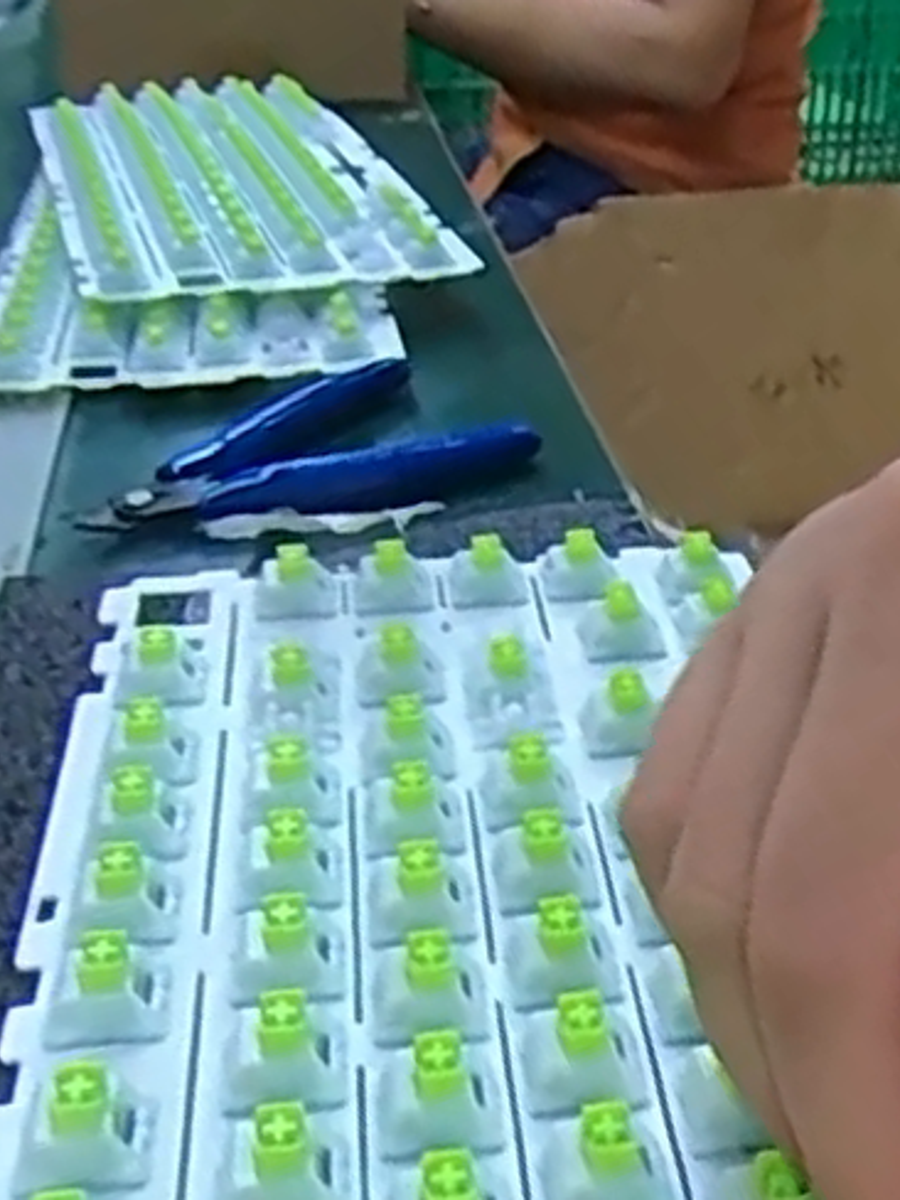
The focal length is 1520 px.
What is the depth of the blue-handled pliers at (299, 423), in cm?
40.1
